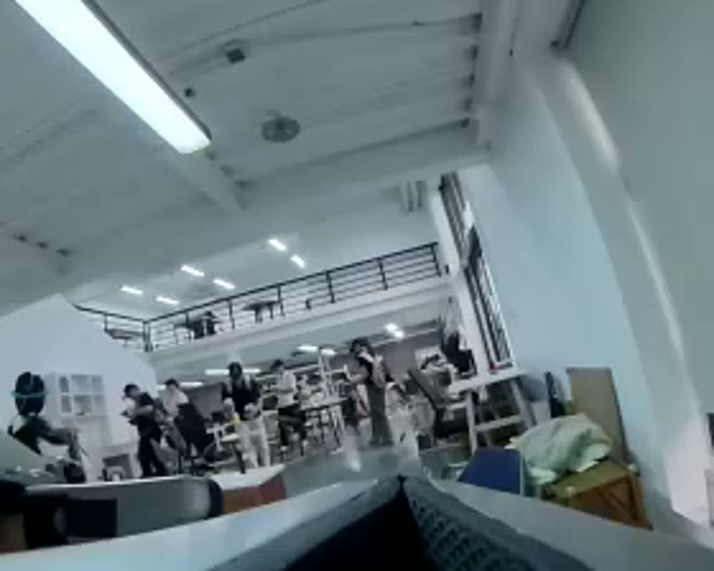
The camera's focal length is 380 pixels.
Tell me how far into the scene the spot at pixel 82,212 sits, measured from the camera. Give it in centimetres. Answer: ~269.1 centimetres
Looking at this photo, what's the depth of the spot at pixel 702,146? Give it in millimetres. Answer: ~903 millimetres
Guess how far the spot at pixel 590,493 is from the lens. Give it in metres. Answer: ~1.064 metres
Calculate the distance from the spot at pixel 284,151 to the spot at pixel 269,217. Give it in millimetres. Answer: ~517 millimetres
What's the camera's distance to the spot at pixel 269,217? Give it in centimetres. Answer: ~288.7 centimetres
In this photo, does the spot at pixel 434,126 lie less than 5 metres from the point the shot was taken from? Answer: yes
